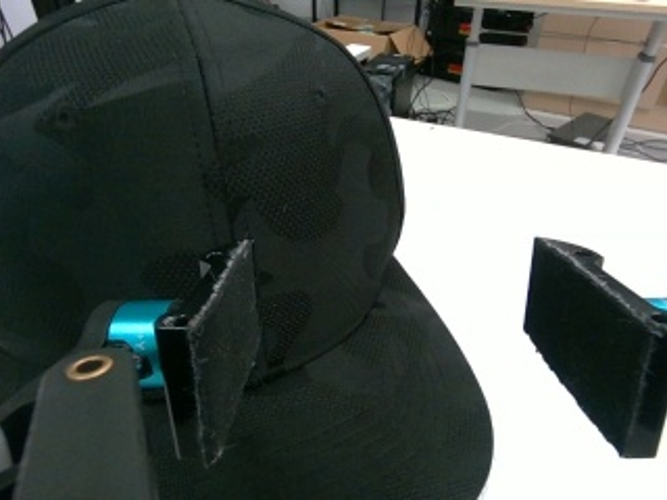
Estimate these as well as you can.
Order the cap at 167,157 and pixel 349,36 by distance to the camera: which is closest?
The cap at 167,157
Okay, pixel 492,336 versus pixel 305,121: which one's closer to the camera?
Pixel 305,121
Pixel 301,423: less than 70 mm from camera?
No
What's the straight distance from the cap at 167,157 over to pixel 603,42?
2237 mm
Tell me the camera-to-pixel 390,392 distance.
175 mm
